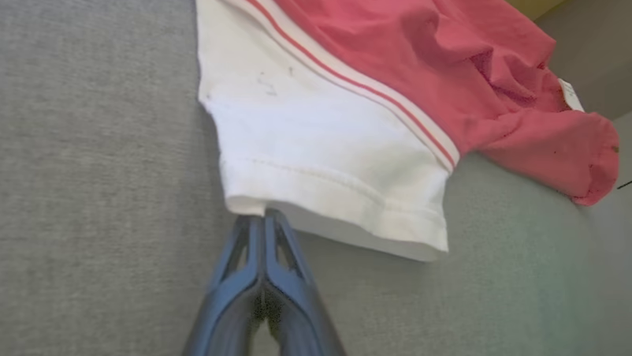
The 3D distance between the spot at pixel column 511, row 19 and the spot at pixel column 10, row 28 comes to 36.8 cm.
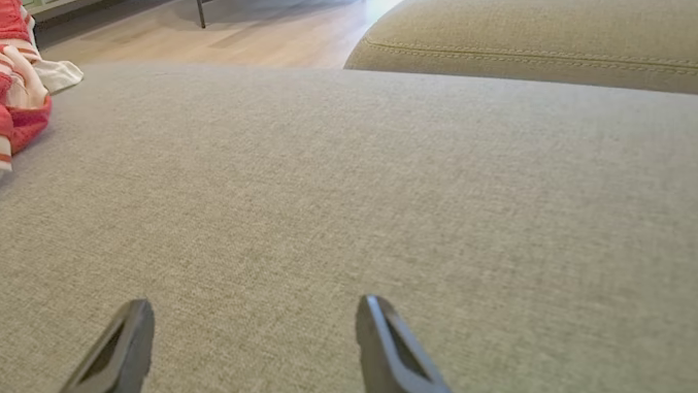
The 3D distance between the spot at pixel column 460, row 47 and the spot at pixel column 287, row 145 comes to 34.0 cm.
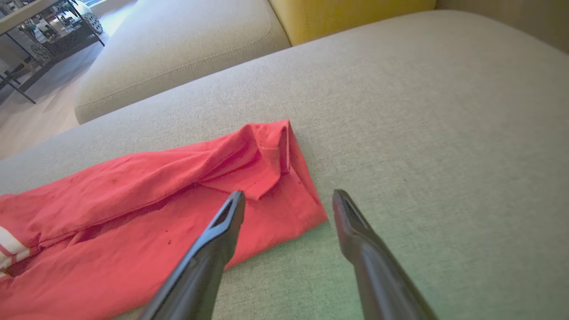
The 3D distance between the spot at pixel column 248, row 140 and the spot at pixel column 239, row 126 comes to 5.8 cm.
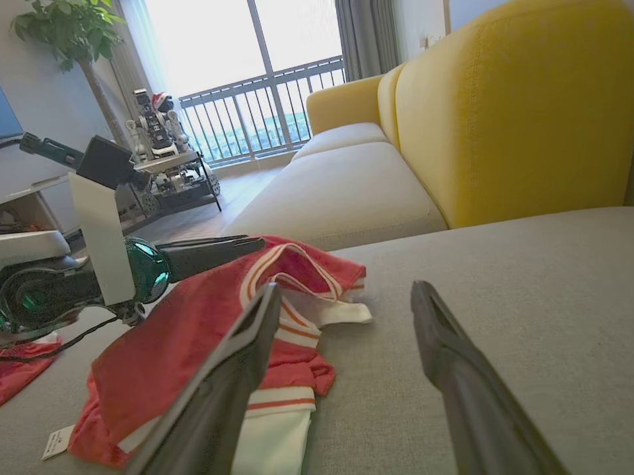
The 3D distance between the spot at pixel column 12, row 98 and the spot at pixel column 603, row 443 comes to 363.0 cm.
